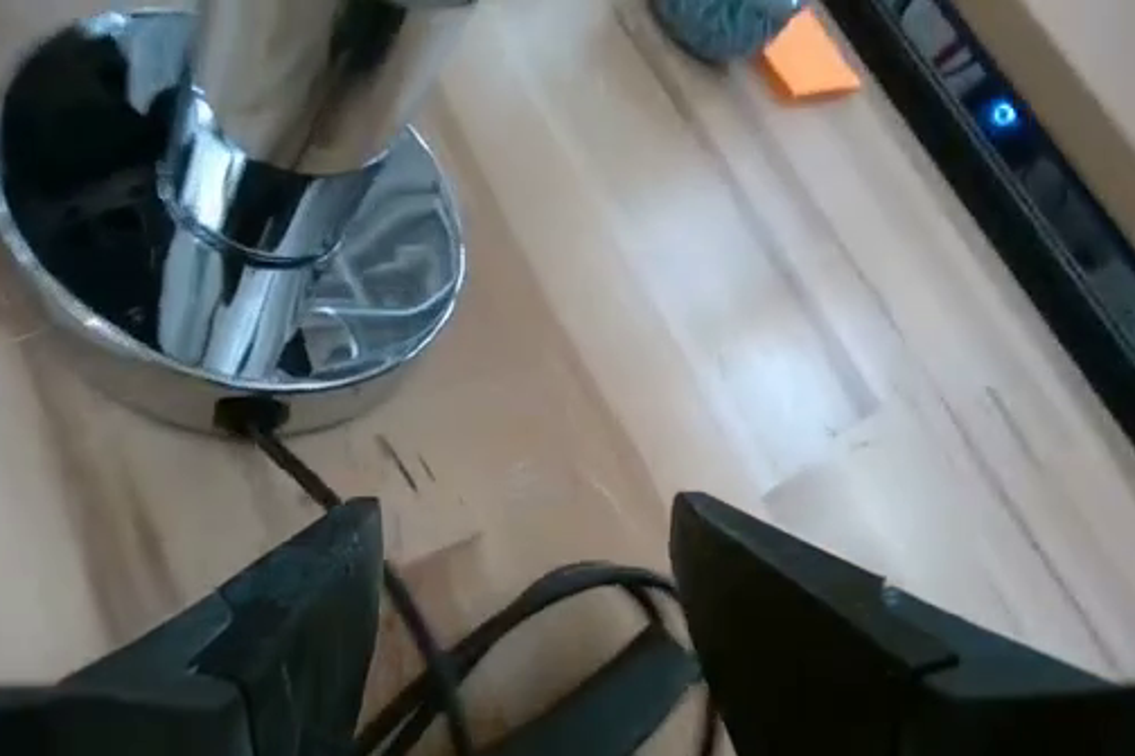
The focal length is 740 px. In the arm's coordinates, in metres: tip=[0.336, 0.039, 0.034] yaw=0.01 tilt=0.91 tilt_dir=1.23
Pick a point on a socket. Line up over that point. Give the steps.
Socket: pixel (235, 251)
Where the gripper would land: (418, 605)
Error right in the picture ≈ -0.047 m
Error up in the picture ≈ 0.058 m
Picture right, in the arm's axes = (cos(yaw), sin(yaw)) = (cos(0.01), sin(0.01)) = (1.000, 0.010)
Picture up, in the arm's axes = (-sin(yaw), cos(yaw)) = (-0.010, 1.000)
Move = error right * picture right + error up * picture up = -0.047 * (1.000, 0.010) + 0.058 * (-0.010, 1.000) = (-0.048, 0.058) m
New position = tip + move = (0.336, 0.039) + (-0.048, 0.058) = (0.288, 0.097) m
Length of the move = sqrt((-0.048)^2 + 0.058^2) = 0.075 m
Lined up before the move (within 0.02 m)? 0.075 >= 0.02, so no
